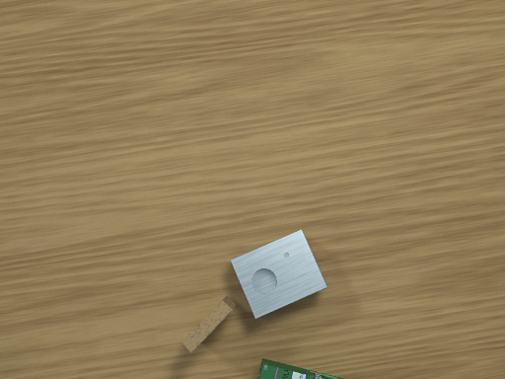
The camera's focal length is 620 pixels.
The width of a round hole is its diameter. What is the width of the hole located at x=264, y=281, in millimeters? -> 21 mm
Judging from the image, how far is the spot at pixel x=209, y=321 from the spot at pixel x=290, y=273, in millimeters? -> 76 mm
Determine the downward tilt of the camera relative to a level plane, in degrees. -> 83°
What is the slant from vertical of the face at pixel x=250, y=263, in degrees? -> 90°
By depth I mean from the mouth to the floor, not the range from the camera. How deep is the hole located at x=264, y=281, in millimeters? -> 8 mm
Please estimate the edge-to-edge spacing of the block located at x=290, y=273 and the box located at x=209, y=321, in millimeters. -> 12 mm
